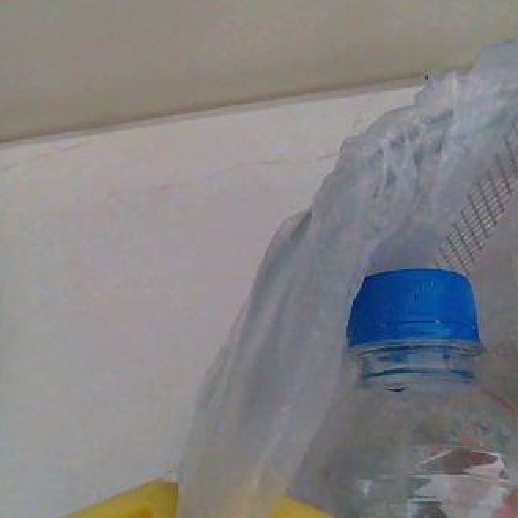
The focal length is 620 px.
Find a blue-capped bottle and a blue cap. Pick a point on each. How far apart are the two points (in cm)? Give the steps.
Blue-capped bottle: at (422, 458), depth ≈ 13.2 cm
Blue cap: at (411, 304), depth ≈ 14.3 cm
Offset in the image plane ≈ 3.3 cm
Depth offset = 14.3 − 13.2 = 1.1 cm
Distance = √(offset in the image plane² + depth offset²) = √(3.3² + 1.1²) = 3.5 cm
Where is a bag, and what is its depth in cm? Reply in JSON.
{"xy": [419, 188], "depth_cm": 13.3}
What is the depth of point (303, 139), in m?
0.527
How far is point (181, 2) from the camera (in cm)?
47.6
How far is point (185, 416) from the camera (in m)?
0.389
